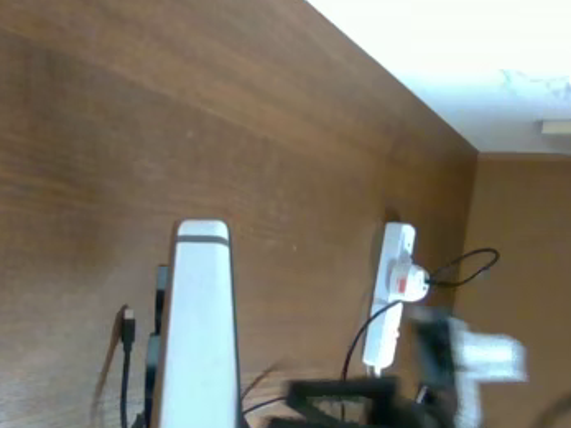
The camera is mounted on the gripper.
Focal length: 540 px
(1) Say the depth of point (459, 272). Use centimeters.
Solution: Approximately 112.2 cm.
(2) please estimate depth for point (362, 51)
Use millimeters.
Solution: Depth: 674 mm.
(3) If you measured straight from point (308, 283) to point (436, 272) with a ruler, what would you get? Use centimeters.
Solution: Roughly 45.3 cm.
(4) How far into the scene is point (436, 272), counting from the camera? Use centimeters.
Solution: About 100.5 cm.
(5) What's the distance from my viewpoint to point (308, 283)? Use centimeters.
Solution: Around 62.3 cm.
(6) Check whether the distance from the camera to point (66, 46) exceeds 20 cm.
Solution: Yes.
